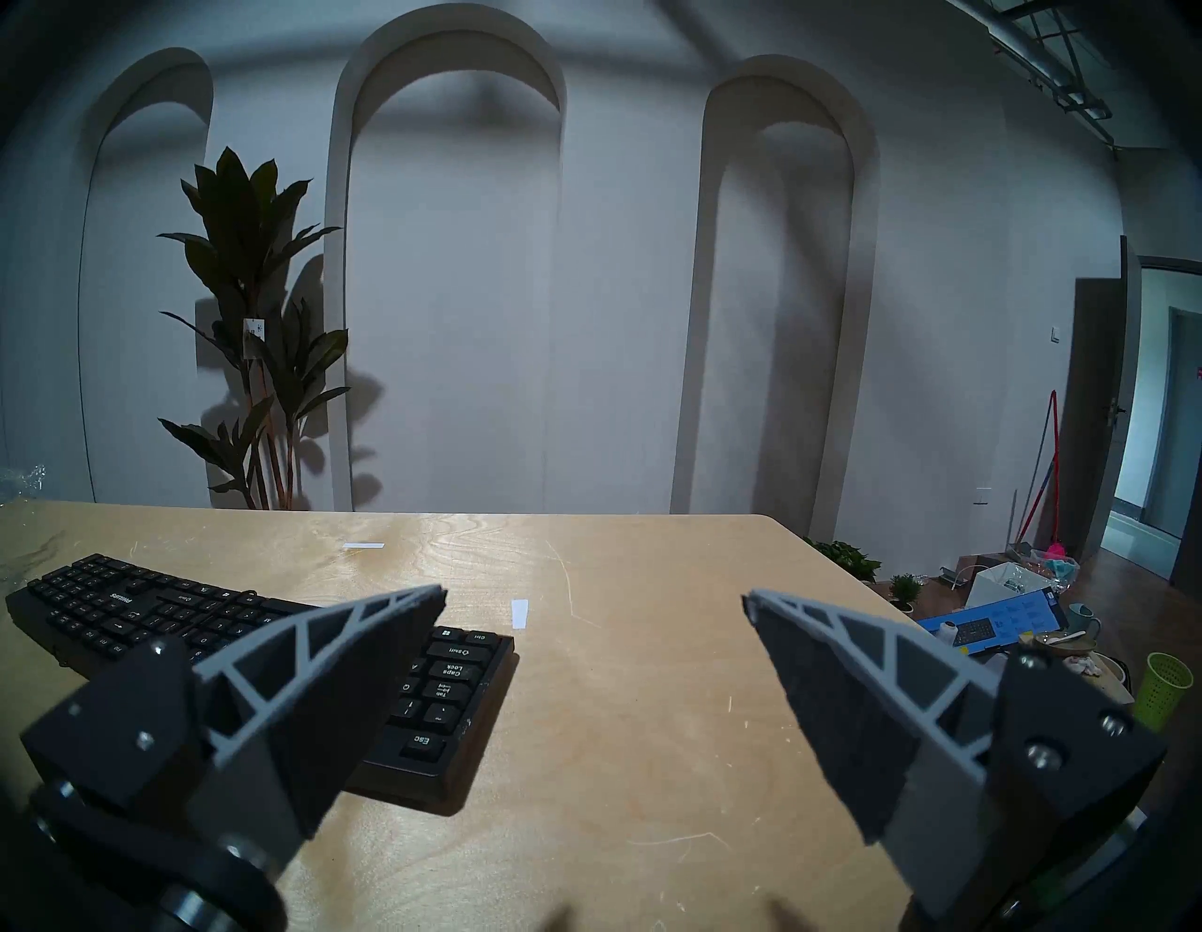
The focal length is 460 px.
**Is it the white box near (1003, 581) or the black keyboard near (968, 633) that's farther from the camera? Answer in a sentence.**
Checking the white box near (1003, 581) against the black keyboard near (968, 633), the farther from the camera turns out to be the white box.

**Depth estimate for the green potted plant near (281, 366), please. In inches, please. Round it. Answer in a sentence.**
By my estimate, the green potted plant near (281, 366) is 56 in from the camera.

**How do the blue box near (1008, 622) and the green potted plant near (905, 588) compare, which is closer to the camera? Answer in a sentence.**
Of the green potted plant near (905, 588) and the blue box near (1008, 622), the one nearer the lens is the blue box.

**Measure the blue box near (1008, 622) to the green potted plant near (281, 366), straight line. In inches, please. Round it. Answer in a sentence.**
The distance separating the blue box near (1008, 622) and the green potted plant near (281, 366) is roughly 98 in.

